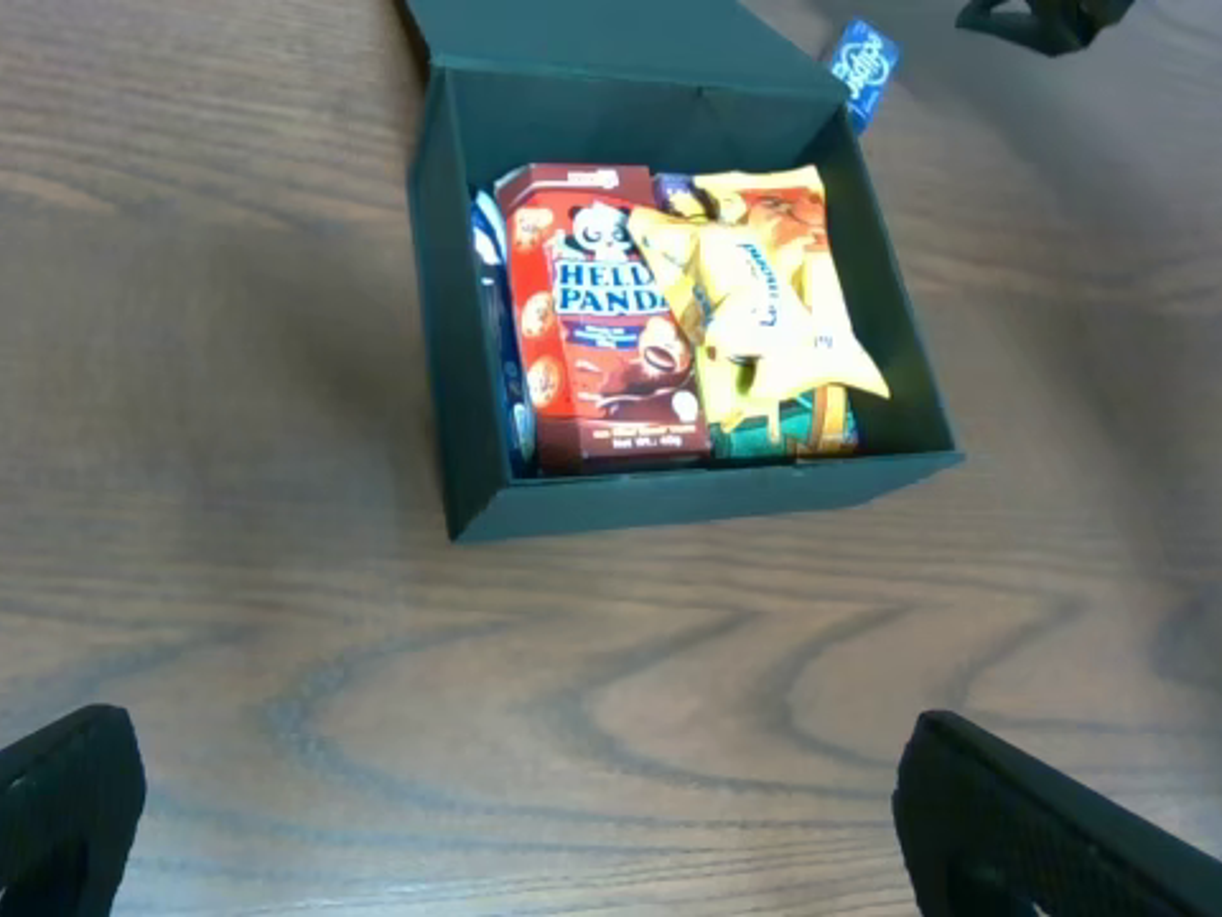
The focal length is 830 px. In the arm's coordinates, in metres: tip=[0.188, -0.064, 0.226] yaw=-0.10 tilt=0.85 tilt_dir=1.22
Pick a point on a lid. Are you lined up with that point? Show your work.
Lid: at (696, 42)
Where the gripper would land, going straight down: (339, 763)
Error right in the picture ~ 0.139 m
Error up in the picture ~ 0.329 m
Picture right, in the arm's axes = (cos(yaw), sin(yaw)) = (cos(-0.10), sin(-0.10)) = (0.995, -0.100)
Picture up, in the arm's axes = (-sin(yaw), cos(yaw)) = (0.100, 0.995)
Move = error right * picture right + error up * picture up = 0.139 * (0.995, -0.100) + 0.329 * (0.100, 0.995) = (0.171, 0.313) m
New position = tip + move = (0.188, -0.064) + (0.171, 0.313) = (0.359, 0.249) m
Distance to move = sqrt(0.171**2 + 0.313**2) = 0.357 m
Lined up (within 0.02 m)? 0.357 >= 0.02, so no
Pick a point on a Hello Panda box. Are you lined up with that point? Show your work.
Hello Panda box: at (612, 390)
Where the gripper would land, going straight down: (339, 763)
Error right in the picture ~ 0.096 m
Error up in the picture ~ 0.145 m
Picture right, in the arm's axes = (cos(yaw), sin(yaw)) = (cos(-0.10), sin(-0.10)) = (0.995, -0.100)
Picture up, in the arm's axes = (-sin(yaw), cos(yaw)) = (0.100, 0.995)
Move = error right * picture right + error up * picture up = 0.096 * (0.995, -0.100) + 0.145 * (0.100, 0.995) = (0.110, 0.135) m
New position = tip + move = (0.188, -0.064) + (0.110, 0.135) = (0.298, 0.071) m
Distance to move = sqrt(0.110**2 + 0.135**2) = 0.174 m
Lined up (within 0.02 m)? 0.174 >= 0.02, so no
